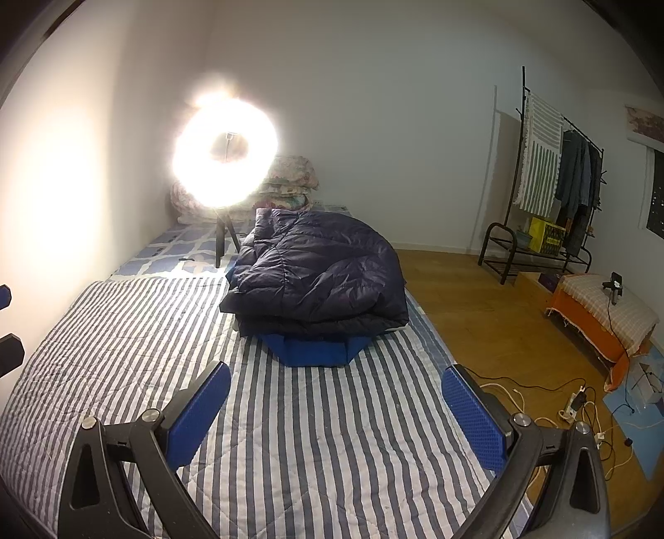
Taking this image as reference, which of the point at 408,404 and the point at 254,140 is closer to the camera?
the point at 408,404

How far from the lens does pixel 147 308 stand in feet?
1.62

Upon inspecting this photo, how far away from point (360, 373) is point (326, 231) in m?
0.29

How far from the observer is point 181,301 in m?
0.54

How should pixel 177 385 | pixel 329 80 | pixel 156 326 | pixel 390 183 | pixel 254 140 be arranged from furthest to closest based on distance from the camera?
pixel 390 183
pixel 329 80
pixel 254 140
pixel 156 326
pixel 177 385

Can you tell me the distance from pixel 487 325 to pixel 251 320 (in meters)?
1.14

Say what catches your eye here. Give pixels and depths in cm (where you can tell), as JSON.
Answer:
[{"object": "striped quilt", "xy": [291, 435], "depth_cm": 30.2}, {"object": "folded dark navy puffer coat", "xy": [320, 278], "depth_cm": 40.4}, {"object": "orange-covered stool", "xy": [601, 315]}, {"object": "clothes rack", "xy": [523, 131], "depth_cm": 145.1}, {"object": "folded blue garment", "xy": [316, 350], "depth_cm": 41.9}, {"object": "tripod", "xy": [220, 242], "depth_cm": 76.3}]

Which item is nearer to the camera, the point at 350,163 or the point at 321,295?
the point at 321,295

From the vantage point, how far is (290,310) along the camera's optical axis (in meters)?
0.38

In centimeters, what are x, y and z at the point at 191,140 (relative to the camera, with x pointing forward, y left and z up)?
(53.0, 37.7, 38.9)

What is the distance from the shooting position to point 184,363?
38.0 centimetres

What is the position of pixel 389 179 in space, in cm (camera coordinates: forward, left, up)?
(174.2, -41.4, 78.0)

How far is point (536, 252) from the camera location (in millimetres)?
1664

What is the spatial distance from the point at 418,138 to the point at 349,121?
1.759ft

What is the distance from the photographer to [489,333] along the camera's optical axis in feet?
3.42

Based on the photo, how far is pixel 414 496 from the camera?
0.22 m

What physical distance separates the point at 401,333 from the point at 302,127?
156.3 cm

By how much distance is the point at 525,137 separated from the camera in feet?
4.86
